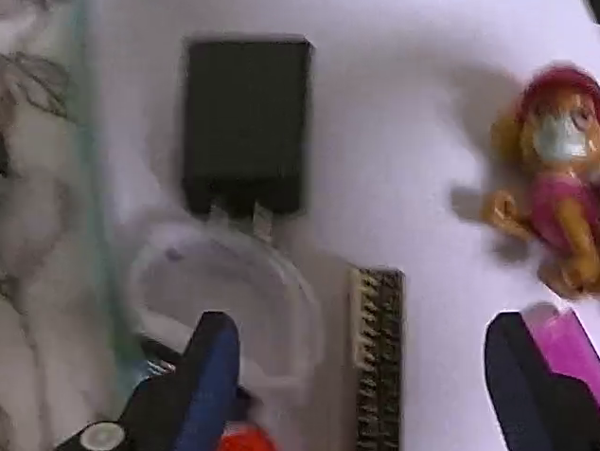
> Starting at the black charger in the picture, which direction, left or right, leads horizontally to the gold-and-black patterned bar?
Right.
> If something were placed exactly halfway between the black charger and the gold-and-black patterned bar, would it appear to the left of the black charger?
No.
